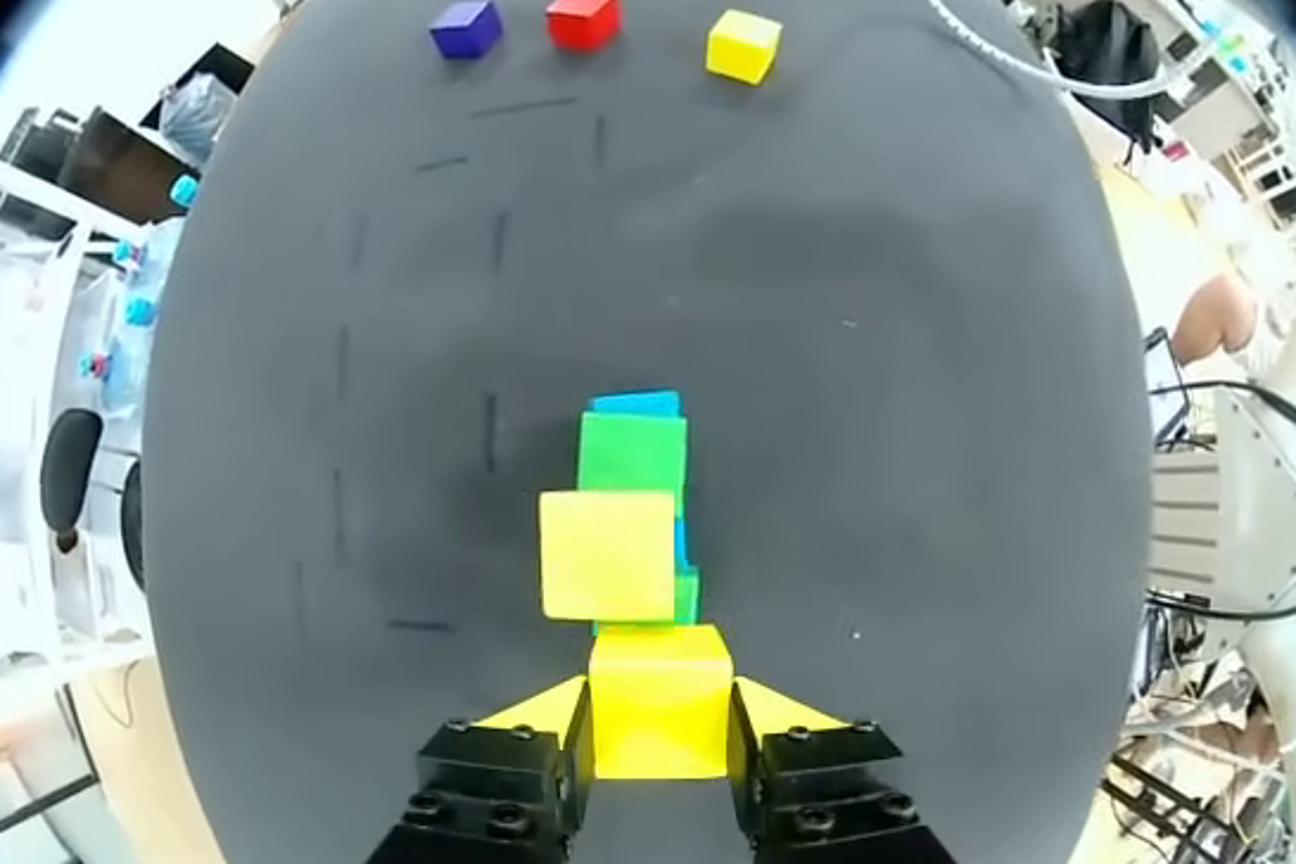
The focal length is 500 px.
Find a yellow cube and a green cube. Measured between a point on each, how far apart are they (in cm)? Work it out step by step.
Yellow cube: pixel (606, 542), depth ≈ 11.5 cm
Green cube: pixel (627, 454), depth ≈ 14.5 cm
Difference in the image plane ≈ 2.3 cm
Depth difference = 14.5 − 11.5 = 3.0 cm
Distance = √(difference in the image plane² + depth difference²) = √(2.3² + 3.0²) = 3.8 cm
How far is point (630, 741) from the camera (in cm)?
10.9
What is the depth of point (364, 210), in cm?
20.5
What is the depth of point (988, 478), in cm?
20.0
